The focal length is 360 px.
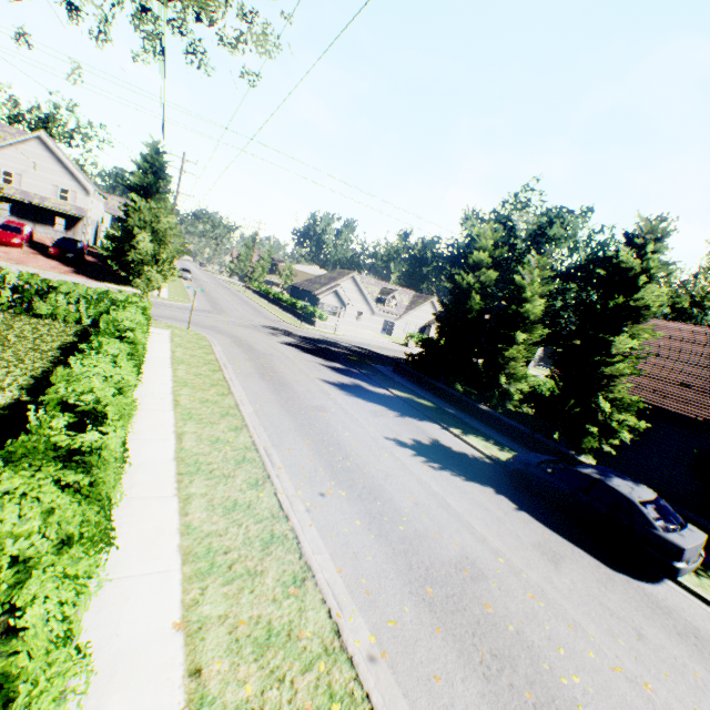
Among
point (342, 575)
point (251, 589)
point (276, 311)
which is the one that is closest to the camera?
point (251, 589)

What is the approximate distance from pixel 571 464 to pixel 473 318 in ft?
40.1

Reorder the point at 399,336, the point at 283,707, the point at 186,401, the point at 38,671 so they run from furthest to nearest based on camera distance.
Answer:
the point at 399,336 > the point at 186,401 > the point at 283,707 > the point at 38,671

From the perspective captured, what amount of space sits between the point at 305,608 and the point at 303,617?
146mm

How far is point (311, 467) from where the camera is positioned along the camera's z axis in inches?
365

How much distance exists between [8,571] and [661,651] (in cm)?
960

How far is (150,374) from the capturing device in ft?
40.3

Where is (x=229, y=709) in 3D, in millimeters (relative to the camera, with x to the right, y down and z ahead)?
(-1318, 3709, 3715)

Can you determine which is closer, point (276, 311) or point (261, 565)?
point (261, 565)

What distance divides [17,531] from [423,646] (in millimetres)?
5192

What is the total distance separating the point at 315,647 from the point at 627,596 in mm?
7130

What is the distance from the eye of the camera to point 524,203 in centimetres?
2269

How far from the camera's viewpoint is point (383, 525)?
25.2 feet

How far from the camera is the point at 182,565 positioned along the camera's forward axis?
5250 mm

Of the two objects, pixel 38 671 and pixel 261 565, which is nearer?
pixel 38 671

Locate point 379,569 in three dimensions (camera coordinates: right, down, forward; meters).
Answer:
(0.45, 3.87, 6.39)

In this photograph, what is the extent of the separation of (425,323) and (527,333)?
3936cm

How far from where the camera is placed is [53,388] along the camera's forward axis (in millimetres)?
6434

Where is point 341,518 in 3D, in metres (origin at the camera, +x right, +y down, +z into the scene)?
(-0.29, 3.47, 7.53)

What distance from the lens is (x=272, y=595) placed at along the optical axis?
517 cm

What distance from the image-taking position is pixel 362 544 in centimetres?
693

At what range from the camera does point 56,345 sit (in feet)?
41.3

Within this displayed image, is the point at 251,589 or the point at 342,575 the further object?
the point at 342,575
